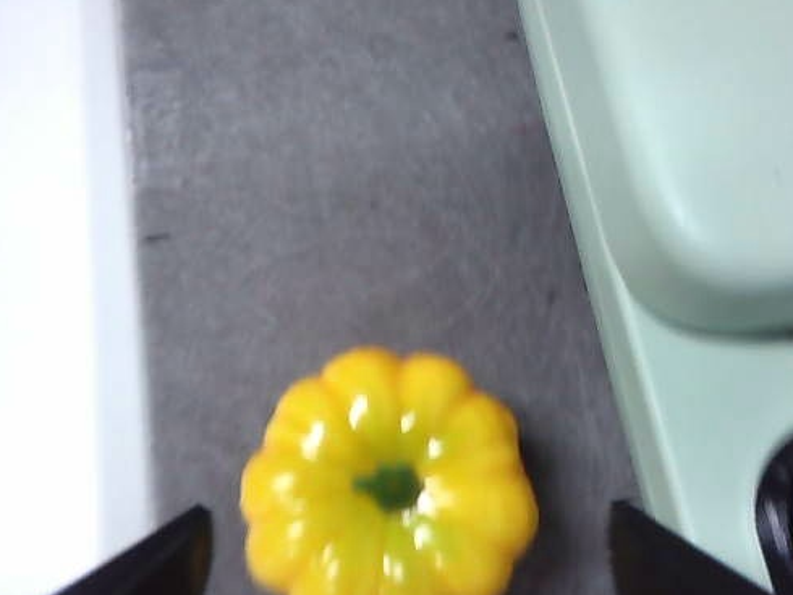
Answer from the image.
<question>Question for the scene: gripper goes 1.6 inches ahead in its facing direction — is the pumpkin still beyond it? Format: JSON</question>
<answer>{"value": true}</answer>
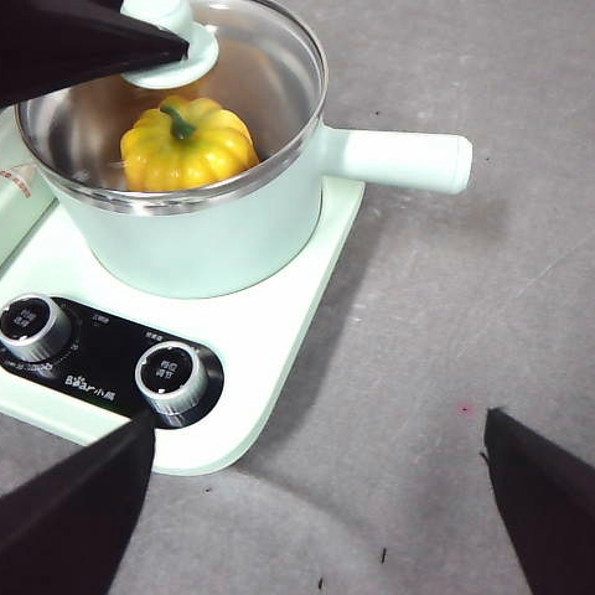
<question>Question for the scene: gripper goes 4 inches ahead in its facing direction — is the green stem still beyond it? Format: JSON</question>
<answer>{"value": true}</answer>
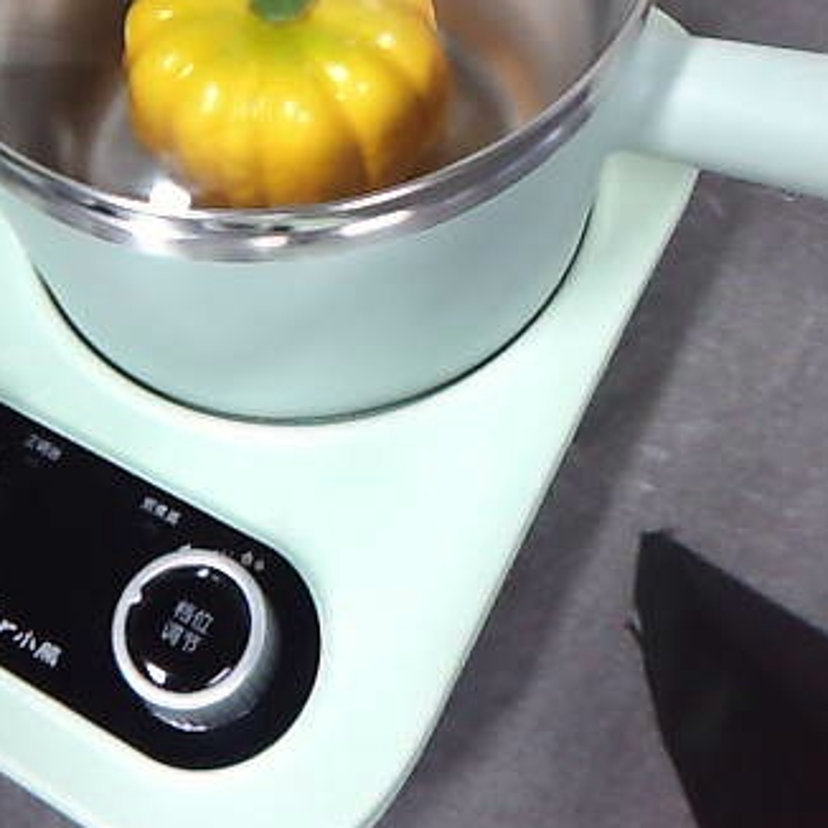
<question>Question for the scene: gripper goes 8.1 inches ahead in its facing direction — is the small steamer at <300, 293> still beyond it? Format: JSON</question>
<answer>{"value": false}</answer>
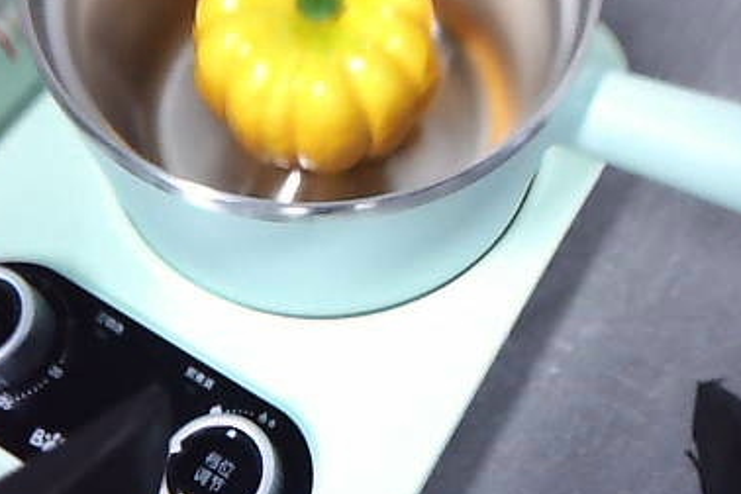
<question>Question for the scene: gripper goes 11 inches ahead in its facing direction — is the pumpkin at <318, 38> still beyond it? Format: JSON</question>
<answer>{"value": false}</answer>
